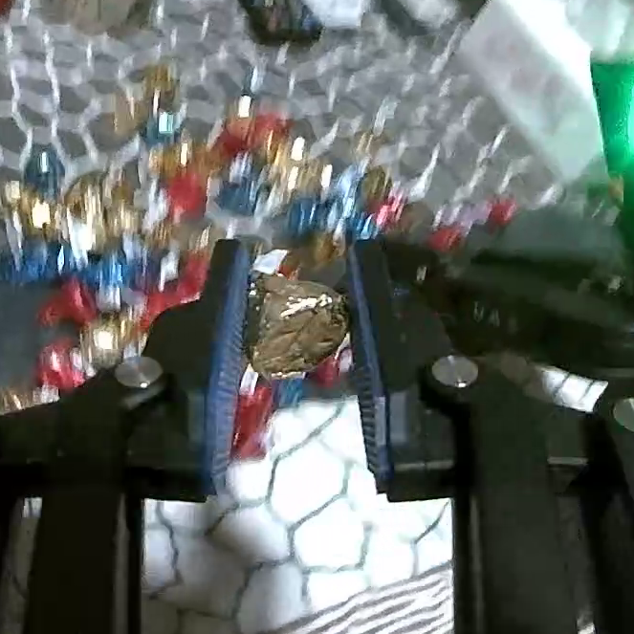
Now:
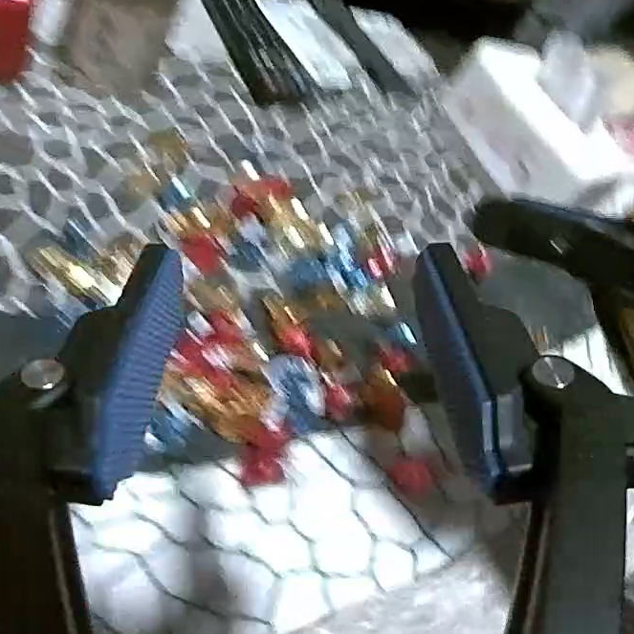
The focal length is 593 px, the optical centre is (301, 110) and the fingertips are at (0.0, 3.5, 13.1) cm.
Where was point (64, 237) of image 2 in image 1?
[26, 173]
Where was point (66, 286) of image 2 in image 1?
[22, 225]
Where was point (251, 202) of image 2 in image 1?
[239, 141]
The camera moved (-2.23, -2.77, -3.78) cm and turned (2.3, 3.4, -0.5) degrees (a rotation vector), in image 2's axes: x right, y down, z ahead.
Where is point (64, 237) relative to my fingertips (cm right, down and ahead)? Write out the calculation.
Match in image 1: (26, 173)
Lens distortion: noticeable, but triangulation still works here
Without the rotation = (26, 173) rotated by (-2.3, -3.4, 0.5) degrees = (-20, 197)
Parallax in x = -20 - 64 = -84 px
Pixels from centre = -20 - 301 = -321 px
Depth = (focal length · move right - pixels from centre · move ahead) / parallax = (593 · (-2.23) - (-321) · (-3.78)) / (-84) = (-1322.39 - 1213.38) / (-84) = -2535.77 / (-84) = 30.2 cm
Right of the camera ≈ -13.0 cm
Down from the camera ≈ 6.9 cm
From the fingertips = (right, down, depth) - fingertips = (-13.0, 6.9, 30.2) - (0.0, 3.5, 13.1) = (-13.0, 3.4, 17.1) cm
Between the fingers? no
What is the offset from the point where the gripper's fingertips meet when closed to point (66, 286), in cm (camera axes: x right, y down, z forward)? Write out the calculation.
Match in image 1: (22, 225)
Lens distortion: noticeable, but triangulation still works here
Without the rotation = (22, 225) rotated by (-2.3, -3.4, 0.5) degrees = (-26, 251)
Parallax in x = -26 - 66 = -92 px
Pixels from centre = -26 - 301 = -327 px
Depth = (focal length · move right - pixels from centre · move ahead) / parallax = (593 · (-2.23) - (-327) · (-3.78)) / (-92) = (-1322.39 - 1236.06) / (-92) = -2558.45 / (-92) = 27.8 cm
Right of the camera ≈ -12.1 cm
Down from the camera ≈ 9.0 cm
From the fingertips = (right, down, depth) - fingertips = (-12.1, 9.0, 27.8) - (0.0, 3.5, 13.1) = (-12.1, 5.5, 14.7) cm
Between the fingers? no
